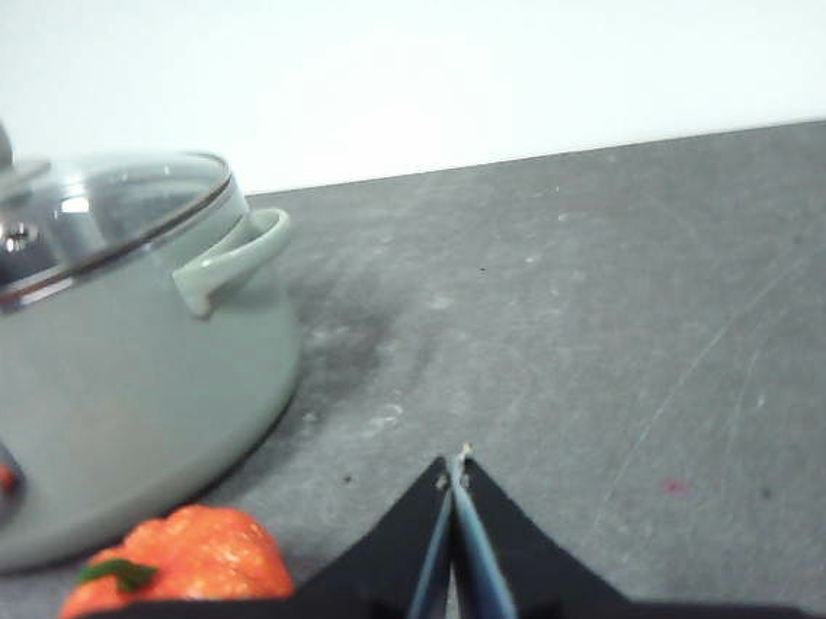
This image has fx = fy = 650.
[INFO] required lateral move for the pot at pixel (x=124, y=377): left
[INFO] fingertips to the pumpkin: 5.9 inches
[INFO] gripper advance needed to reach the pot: 5.8 inches
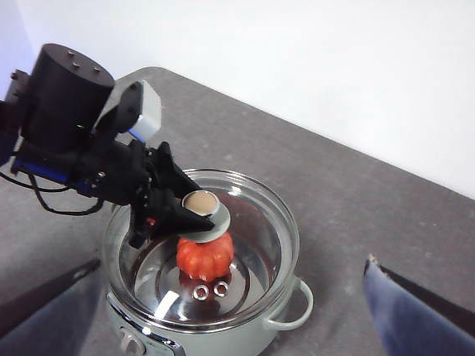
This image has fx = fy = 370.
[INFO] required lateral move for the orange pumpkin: left
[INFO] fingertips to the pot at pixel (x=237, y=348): 13.1 inches
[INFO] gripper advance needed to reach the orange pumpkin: 12.4 inches
